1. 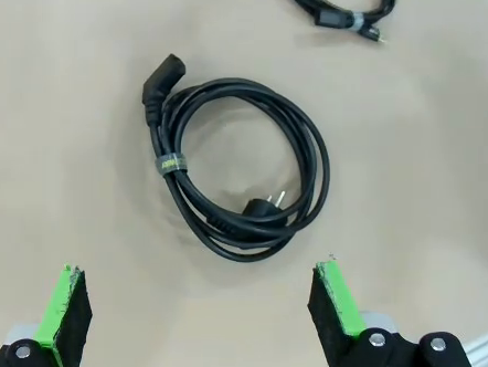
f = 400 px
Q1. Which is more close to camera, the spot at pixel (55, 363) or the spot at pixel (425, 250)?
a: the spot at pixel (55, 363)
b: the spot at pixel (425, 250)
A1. a

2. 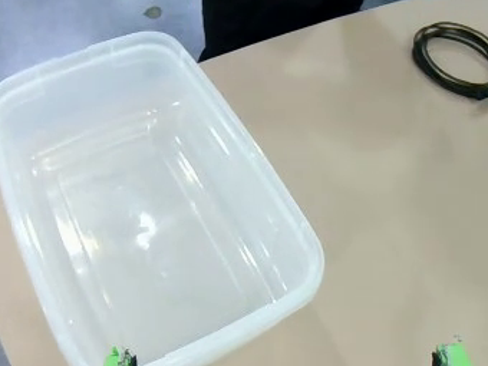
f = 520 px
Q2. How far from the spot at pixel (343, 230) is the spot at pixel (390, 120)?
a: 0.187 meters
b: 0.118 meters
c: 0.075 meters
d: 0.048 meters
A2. a

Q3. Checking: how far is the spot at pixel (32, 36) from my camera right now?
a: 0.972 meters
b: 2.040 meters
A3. b

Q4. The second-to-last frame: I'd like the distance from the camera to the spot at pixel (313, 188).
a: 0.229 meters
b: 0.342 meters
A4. b

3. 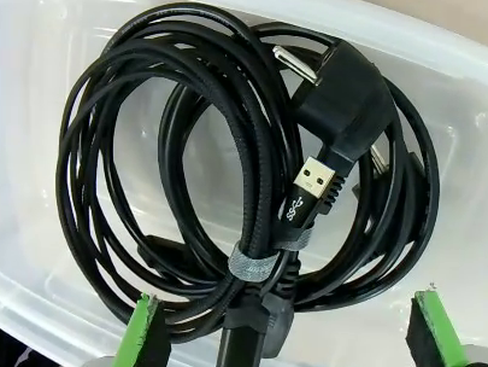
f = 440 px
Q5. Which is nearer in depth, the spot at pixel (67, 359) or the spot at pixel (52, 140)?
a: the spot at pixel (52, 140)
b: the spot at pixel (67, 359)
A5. b

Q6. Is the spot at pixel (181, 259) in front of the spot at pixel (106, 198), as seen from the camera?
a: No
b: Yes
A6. b

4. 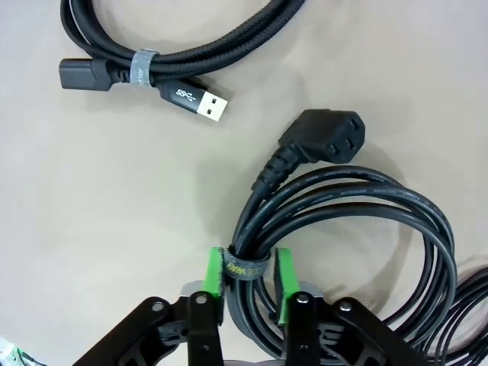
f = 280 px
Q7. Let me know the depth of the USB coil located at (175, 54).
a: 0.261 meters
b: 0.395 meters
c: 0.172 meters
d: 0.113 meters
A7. d

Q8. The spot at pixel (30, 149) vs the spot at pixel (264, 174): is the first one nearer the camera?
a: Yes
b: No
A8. b

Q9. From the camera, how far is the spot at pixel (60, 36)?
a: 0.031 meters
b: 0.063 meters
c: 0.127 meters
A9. c

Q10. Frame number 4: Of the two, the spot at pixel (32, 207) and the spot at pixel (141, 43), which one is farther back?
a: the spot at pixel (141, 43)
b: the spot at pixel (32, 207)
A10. b

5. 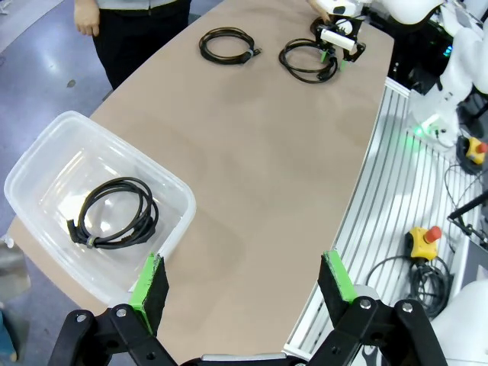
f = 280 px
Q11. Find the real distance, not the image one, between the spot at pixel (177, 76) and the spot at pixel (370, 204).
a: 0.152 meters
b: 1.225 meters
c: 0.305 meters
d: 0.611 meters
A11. d

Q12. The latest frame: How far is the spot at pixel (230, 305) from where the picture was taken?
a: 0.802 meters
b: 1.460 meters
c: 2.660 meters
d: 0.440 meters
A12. d

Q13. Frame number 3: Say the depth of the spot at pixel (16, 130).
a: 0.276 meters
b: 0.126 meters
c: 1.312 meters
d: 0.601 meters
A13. a

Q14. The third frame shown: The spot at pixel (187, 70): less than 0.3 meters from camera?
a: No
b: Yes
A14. b

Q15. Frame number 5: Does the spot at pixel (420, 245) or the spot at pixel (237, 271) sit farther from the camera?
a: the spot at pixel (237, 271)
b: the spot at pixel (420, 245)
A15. b

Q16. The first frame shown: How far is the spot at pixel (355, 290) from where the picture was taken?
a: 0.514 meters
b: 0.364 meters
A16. b

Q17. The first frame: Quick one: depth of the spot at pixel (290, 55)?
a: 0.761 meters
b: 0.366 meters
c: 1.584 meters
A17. b

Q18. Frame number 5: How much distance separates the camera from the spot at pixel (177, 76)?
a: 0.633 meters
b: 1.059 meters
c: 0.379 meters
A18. a

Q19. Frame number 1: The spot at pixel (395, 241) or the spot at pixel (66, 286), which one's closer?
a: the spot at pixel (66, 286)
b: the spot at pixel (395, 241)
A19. a

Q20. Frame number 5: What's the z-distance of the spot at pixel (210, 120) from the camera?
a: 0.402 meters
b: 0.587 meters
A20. b

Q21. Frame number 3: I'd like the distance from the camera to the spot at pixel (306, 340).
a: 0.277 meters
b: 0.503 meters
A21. a

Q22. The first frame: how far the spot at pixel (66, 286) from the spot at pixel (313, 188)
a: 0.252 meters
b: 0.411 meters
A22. a

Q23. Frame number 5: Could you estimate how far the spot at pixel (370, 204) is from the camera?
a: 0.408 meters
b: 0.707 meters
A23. b

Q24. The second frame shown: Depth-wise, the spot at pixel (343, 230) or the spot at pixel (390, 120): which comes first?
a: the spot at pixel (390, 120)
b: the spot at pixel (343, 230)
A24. b

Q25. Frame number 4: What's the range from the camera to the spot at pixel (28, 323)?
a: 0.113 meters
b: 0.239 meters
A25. b

